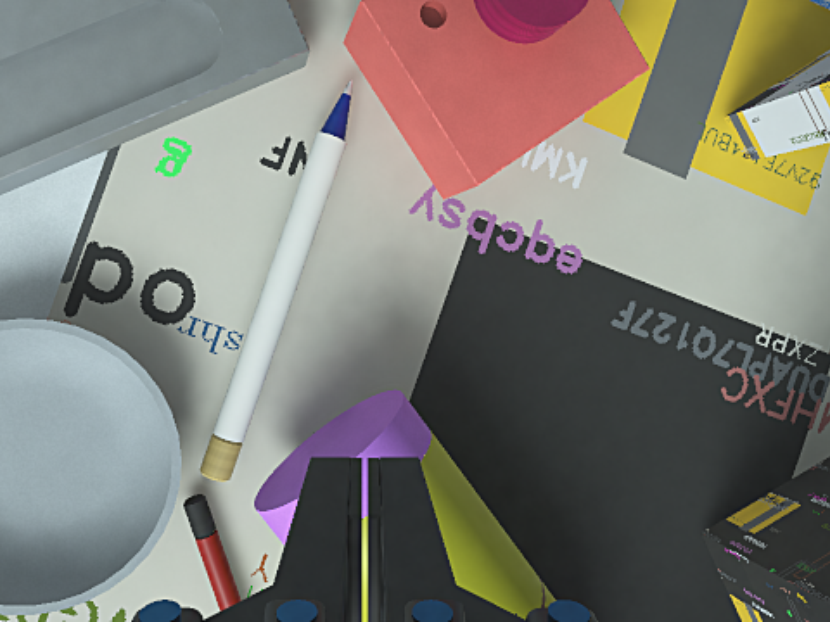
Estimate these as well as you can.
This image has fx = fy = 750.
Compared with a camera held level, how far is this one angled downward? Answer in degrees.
77
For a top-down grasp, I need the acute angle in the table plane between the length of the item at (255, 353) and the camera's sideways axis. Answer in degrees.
71
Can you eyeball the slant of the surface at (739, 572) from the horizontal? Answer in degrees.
90
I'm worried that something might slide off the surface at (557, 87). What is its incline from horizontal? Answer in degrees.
0
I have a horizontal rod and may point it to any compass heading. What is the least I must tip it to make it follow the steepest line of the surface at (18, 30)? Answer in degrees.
0
